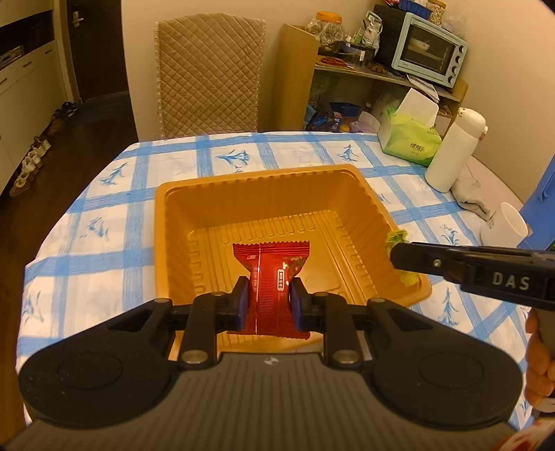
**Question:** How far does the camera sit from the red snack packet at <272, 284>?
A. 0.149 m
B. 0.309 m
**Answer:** A

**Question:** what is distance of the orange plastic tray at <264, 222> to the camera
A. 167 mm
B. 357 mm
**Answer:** B

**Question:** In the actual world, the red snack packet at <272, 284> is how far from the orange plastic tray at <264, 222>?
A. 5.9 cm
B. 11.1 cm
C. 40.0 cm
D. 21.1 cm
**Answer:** D

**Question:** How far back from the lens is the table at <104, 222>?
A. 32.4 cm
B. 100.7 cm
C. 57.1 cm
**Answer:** A

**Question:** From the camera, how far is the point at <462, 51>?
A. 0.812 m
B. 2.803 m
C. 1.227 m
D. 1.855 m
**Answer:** A

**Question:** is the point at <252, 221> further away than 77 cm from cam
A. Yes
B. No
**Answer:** B

